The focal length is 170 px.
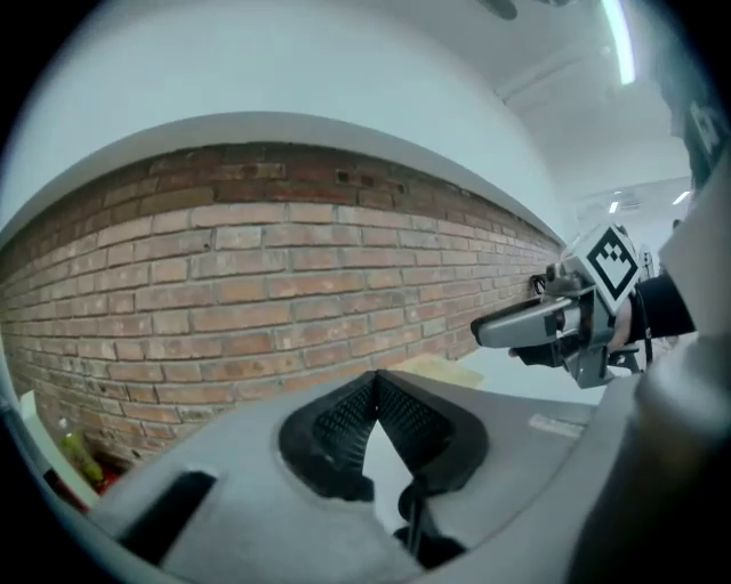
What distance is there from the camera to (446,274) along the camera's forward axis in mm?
589

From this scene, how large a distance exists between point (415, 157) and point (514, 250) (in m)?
0.894

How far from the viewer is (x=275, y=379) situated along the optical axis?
0.356m

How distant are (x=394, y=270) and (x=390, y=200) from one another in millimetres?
221

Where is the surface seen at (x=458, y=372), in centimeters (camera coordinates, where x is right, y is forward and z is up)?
(22.8, 39.1, -21.7)

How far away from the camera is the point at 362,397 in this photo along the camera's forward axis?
9.1 centimetres

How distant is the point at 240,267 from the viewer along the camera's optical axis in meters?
0.333

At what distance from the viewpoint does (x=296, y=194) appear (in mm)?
382

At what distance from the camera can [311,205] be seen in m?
0.399

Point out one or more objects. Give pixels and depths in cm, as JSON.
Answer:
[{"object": "brick wall", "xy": [229, 284], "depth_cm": 32.2}]

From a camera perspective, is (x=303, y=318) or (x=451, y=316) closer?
(x=303, y=318)

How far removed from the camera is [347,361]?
1.420 feet

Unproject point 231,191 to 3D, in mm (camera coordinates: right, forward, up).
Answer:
(-333, 314, 235)

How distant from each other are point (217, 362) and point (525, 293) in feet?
5.126

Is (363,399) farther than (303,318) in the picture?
No

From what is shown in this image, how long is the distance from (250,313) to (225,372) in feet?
0.521

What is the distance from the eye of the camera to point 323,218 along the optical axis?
1.354 ft

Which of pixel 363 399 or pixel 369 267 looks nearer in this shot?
pixel 363 399
